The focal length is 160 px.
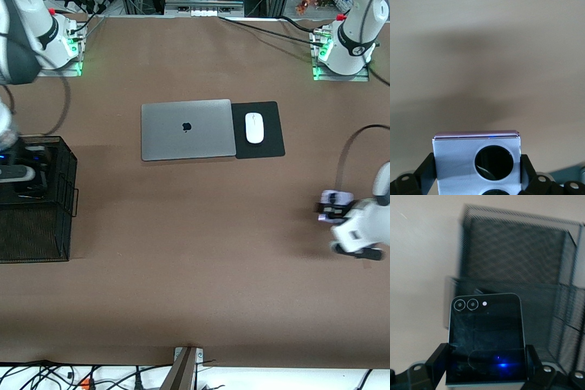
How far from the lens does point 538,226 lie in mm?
379

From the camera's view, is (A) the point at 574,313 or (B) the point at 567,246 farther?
(B) the point at 567,246

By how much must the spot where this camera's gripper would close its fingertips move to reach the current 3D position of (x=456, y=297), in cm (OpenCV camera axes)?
(-3.3, -5.5, 0.3)

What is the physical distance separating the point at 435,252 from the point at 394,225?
10.4 centimetres

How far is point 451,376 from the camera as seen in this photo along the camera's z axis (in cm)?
14.2

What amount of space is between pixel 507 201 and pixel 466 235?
0.134 meters

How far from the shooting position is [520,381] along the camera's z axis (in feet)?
0.433

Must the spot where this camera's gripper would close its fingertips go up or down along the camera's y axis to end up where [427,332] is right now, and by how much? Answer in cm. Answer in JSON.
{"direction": "down", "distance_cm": 4.1}

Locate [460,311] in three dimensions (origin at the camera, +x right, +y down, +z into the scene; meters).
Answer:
(-0.027, 0.019, 0.162)

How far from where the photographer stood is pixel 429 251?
37.9 cm

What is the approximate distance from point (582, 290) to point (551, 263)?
129 millimetres

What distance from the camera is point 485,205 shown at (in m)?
0.368

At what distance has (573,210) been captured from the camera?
0.378 meters

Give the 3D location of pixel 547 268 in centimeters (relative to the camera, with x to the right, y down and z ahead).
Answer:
(15.6, -6.2, 39.8)

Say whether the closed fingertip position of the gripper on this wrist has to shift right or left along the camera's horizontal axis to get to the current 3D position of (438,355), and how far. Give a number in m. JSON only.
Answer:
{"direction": "left", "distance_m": 0.041}

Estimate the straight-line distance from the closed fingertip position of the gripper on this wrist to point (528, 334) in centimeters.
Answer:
28.1

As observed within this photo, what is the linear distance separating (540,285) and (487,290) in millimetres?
186

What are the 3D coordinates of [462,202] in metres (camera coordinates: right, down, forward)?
(-0.057, -0.208, 0.365)

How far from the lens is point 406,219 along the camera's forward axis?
36.6 centimetres

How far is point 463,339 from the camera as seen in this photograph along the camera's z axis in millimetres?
152

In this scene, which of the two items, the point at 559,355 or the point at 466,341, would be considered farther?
the point at 559,355

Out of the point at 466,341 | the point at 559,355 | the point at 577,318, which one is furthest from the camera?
the point at 559,355

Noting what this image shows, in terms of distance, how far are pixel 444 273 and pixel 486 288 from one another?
0.507 ft

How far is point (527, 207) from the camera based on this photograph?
37.2 cm

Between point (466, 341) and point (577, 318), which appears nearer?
point (466, 341)

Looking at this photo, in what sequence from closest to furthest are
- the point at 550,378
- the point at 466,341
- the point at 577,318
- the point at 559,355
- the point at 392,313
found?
the point at 550,378 → the point at 466,341 → the point at 577,318 → the point at 559,355 → the point at 392,313

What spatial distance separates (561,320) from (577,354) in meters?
0.098
